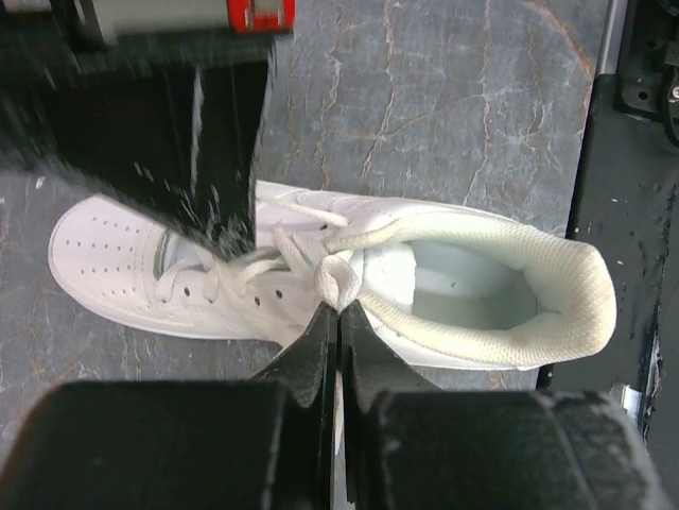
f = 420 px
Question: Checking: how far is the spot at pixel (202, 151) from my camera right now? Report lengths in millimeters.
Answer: I'd say 126 millimeters.

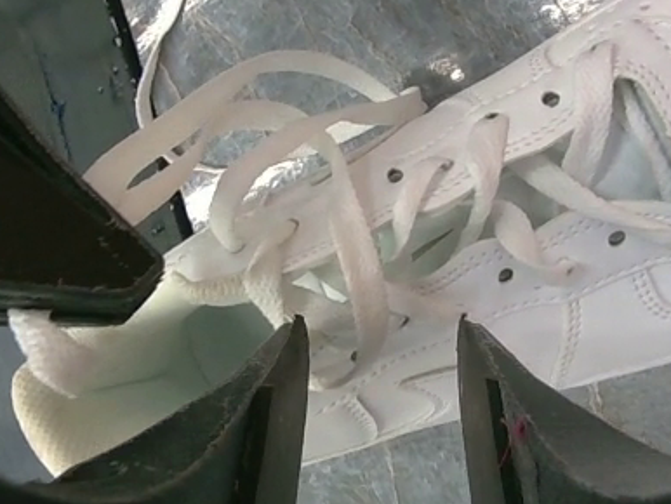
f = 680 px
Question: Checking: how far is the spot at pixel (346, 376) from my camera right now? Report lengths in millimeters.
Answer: I'd say 160 millimeters.

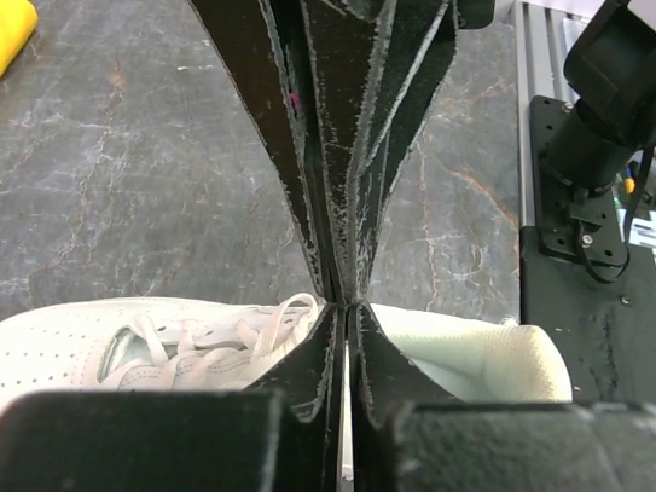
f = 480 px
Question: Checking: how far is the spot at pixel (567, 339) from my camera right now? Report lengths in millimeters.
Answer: I'd say 326 millimeters.

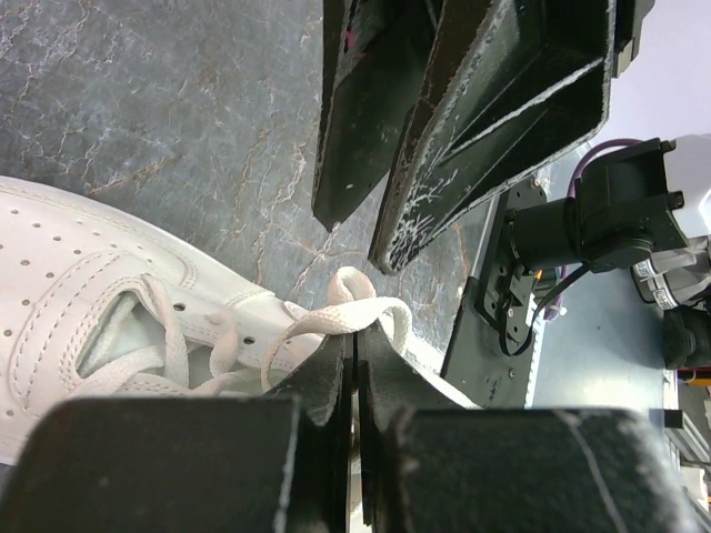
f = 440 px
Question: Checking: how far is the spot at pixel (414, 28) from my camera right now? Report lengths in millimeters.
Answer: I'd say 130 millimeters.

